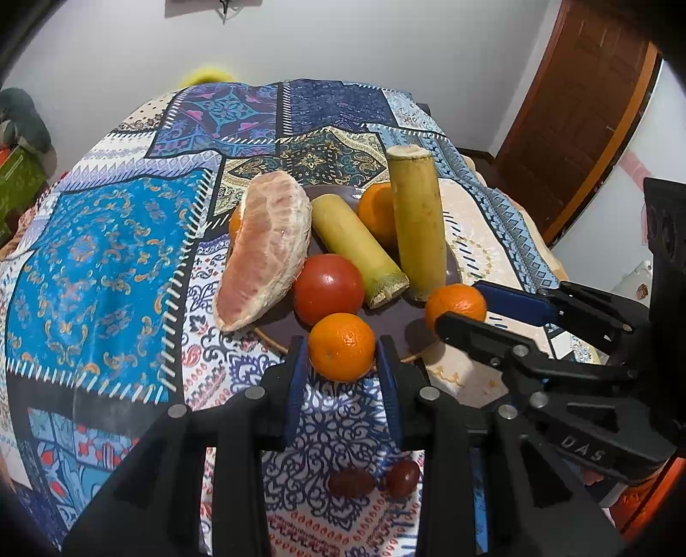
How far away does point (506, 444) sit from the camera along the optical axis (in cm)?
5.1

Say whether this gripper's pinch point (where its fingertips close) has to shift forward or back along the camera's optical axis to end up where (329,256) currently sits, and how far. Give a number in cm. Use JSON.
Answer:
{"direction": "forward", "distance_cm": 3.6}

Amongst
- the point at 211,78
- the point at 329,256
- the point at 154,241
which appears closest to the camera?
the point at 329,256

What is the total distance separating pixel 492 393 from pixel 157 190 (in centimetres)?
39.8

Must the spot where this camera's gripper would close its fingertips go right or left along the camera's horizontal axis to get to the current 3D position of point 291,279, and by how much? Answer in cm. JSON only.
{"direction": "left", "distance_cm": 3.1}

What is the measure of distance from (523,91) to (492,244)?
81.85 inches

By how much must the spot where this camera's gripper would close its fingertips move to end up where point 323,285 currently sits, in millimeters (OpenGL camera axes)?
(-12, 29, -25)

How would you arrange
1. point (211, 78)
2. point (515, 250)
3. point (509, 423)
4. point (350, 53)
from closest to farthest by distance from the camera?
point (509, 423) → point (515, 250) → point (211, 78) → point (350, 53)

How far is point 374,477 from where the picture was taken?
132 mm

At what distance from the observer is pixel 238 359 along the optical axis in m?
0.161

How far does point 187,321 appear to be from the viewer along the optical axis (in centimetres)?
16.5

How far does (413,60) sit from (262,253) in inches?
59.72

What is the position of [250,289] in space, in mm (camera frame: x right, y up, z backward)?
(-54, -8, -146)

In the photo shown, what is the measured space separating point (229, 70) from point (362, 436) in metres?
1.311

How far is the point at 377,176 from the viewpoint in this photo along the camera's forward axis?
0.328 meters

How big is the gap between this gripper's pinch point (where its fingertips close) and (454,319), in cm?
5.7

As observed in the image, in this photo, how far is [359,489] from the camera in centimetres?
11.8

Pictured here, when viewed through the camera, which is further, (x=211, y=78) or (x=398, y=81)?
(x=398, y=81)

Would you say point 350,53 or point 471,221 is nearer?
point 471,221

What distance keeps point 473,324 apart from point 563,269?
1.202 ft

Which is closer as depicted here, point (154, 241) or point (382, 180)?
point (154, 241)

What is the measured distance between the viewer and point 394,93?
46.5 cm

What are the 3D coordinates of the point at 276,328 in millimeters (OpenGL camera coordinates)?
(-45, -35, -168)

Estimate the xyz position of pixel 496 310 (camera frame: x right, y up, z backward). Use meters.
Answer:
(0.093, -0.021, -0.142)

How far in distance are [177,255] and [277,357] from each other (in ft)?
0.421

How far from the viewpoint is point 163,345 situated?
0.153 metres

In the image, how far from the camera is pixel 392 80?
1.125 m
